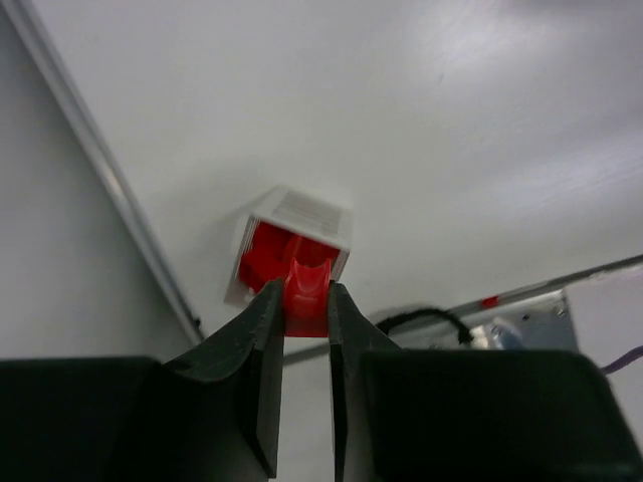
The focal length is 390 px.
The actual distance between point (234, 197) and point (455, 262) is close to 0.220 m.
The actual distance between point (282, 426) and point (305, 111) is close to 0.348 m.
The actual distance between point (567, 220) and point (435, 337) is close to 0.163 m.
The distance between the lens and point (455, 262) is 0.376 m.
